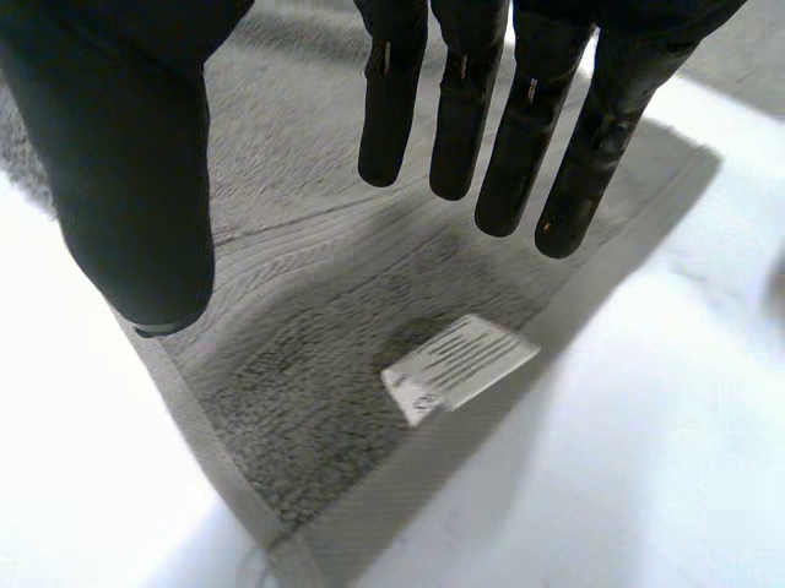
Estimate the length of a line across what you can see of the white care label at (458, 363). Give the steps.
True size ≈ 2.7 cm
Opposite edges: (438, 333), (479, 393)
Apparent size = √((479 − 438)² + (393 − 333)²) = 73 px
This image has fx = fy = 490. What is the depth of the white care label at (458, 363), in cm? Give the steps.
Distance = focal length × true size / apparent size = 490 × 2.7 / 73 = 18.1 cm
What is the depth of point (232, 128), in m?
0.246
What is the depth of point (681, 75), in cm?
52.5
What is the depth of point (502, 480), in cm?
15.1
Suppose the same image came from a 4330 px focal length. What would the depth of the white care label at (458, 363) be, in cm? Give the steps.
Distance = focal length × true size / apparent size = 4330 × 2.7 / 73 = 160.2 cm
